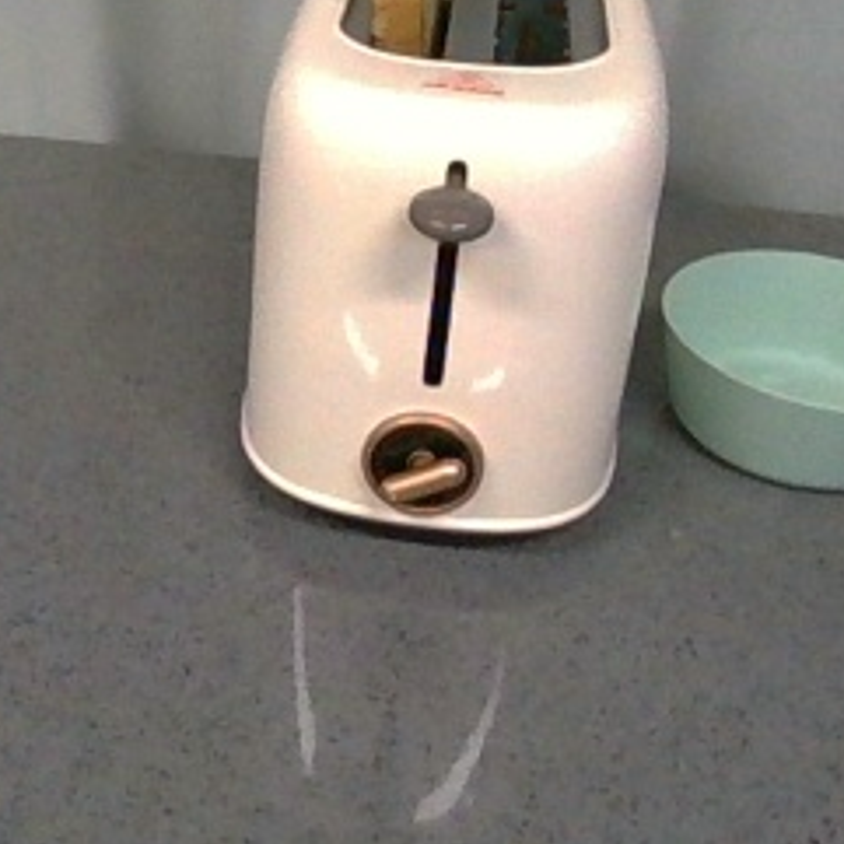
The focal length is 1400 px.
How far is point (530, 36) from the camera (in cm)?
47.7
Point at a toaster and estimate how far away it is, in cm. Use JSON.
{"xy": [457, 197], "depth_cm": 38.8}
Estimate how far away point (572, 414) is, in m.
0.450
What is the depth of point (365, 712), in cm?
42.1
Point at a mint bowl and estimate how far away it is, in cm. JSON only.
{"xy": [824, 372], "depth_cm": 59.0}
